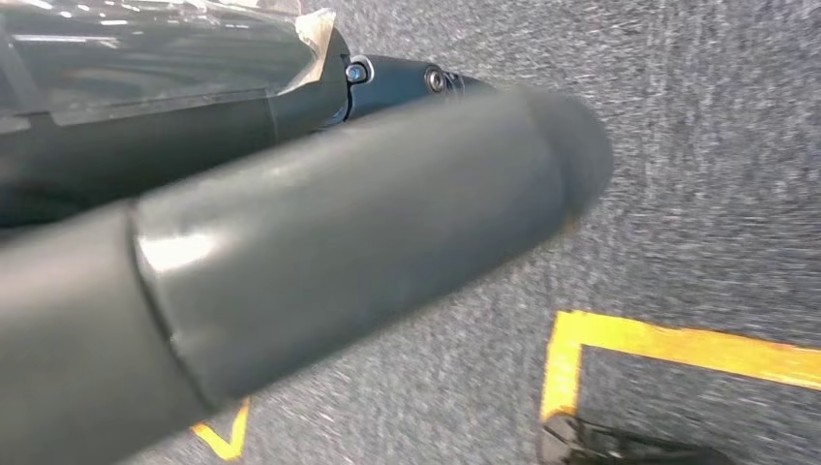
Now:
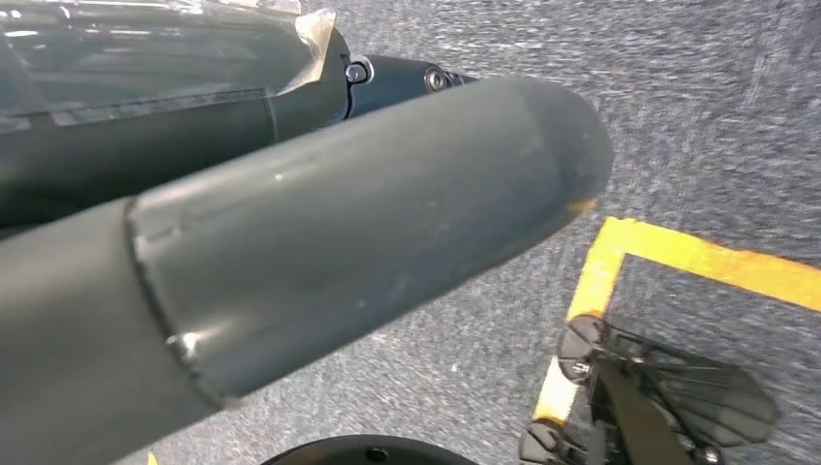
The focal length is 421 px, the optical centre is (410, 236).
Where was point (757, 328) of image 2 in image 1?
[717, 404]
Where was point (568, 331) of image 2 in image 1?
[545, 434]
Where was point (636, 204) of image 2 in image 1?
[581, 297]
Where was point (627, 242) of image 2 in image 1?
[581, 334]
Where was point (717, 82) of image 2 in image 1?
[623, 185]
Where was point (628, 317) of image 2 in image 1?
[599, 410]
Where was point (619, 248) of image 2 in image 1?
[575, 340]
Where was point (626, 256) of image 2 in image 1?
[583, 347]
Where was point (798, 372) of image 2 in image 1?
[766, 445]
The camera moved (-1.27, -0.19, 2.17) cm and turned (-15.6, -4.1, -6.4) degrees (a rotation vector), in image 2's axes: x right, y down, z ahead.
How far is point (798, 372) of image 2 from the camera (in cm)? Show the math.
Same point in image 1: (766, 445)
Lens distortion: small
With the camera's turn undone = (766, 445) rotated by (15.6, 4.1, 6.4) degrees = (761, 361)
Shift in x = 761 − 798 = -37 px
Pixels from centre = 761 − 410 = 351 px
Depth = (focal length × move right − pixels from centre × move ahead) / shift = (421 × (-1.27) − 351 × 2.17) / (-37) = (-534.67 − 761.67) / (-37) = -1296.34 / (-37) = 35.0 cm
